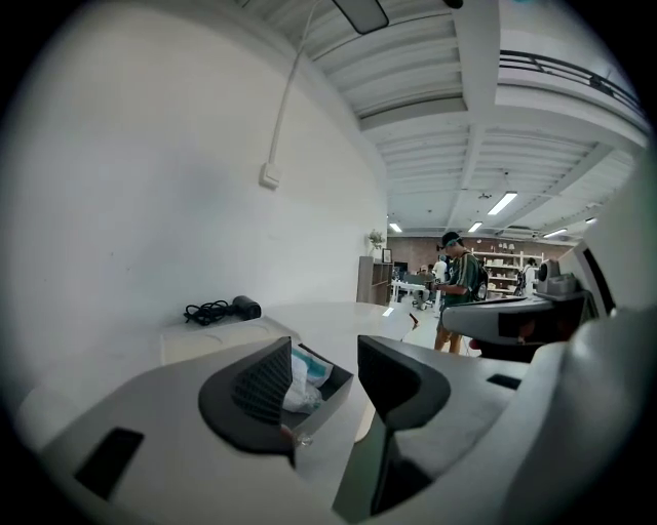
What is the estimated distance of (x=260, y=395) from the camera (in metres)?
0.070

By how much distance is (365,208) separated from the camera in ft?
4.969

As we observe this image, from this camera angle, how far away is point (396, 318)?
0.646m

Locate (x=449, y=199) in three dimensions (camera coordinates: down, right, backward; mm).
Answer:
(-1524, 2879, -2987)

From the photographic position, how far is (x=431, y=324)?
2.735m

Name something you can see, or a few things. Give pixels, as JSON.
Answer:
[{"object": "box", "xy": [337, 391]}]

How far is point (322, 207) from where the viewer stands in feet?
3.092

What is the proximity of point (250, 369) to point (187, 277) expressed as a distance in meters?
0.531

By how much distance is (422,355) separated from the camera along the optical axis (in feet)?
0.223

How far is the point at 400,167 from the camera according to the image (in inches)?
89.63

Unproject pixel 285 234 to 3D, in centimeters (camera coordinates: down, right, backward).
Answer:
(-14.0, -20.1, -72.5)

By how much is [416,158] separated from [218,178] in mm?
2667

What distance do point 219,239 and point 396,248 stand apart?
5.317 m

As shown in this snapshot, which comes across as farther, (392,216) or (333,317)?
(392,216)

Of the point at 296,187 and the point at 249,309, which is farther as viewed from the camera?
the point at 296,187

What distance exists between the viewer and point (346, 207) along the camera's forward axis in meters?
1.185

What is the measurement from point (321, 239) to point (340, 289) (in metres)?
0.442
